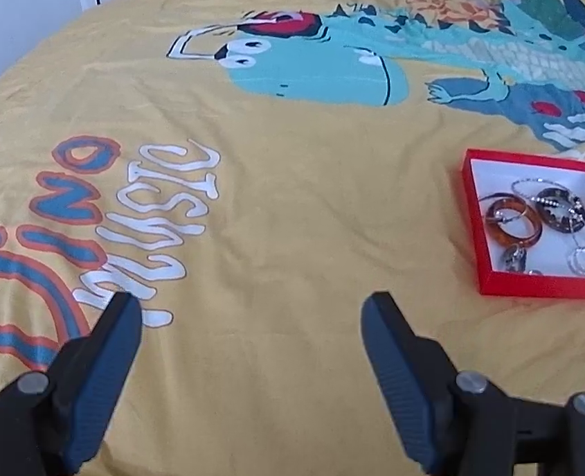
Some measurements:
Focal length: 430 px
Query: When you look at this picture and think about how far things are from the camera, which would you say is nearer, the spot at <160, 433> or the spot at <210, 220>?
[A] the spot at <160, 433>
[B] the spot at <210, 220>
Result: A
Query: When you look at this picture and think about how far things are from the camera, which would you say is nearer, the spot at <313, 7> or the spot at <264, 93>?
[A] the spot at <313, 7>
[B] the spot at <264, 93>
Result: B
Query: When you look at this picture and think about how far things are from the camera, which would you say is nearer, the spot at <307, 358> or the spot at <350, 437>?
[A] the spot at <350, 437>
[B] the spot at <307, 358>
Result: A
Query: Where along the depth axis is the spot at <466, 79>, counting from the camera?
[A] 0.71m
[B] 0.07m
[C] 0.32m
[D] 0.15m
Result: A
